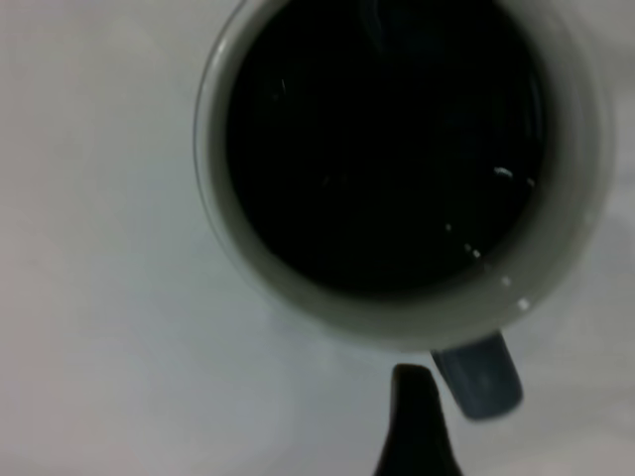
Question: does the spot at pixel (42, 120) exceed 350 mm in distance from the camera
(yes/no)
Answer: no

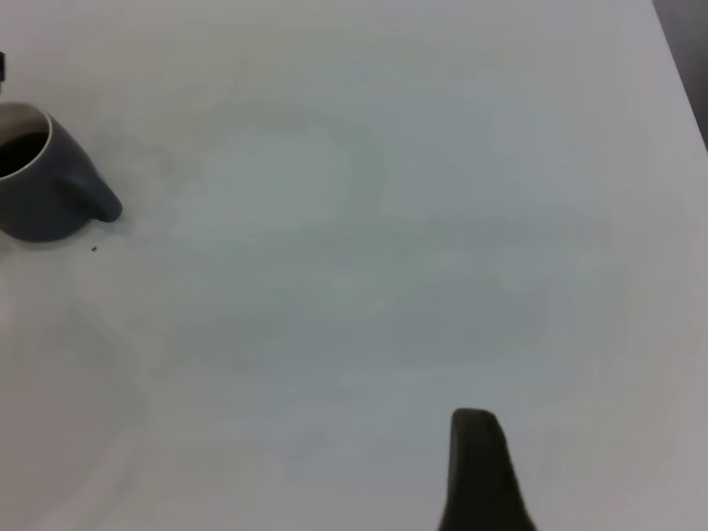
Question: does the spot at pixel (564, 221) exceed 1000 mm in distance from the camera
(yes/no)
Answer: no

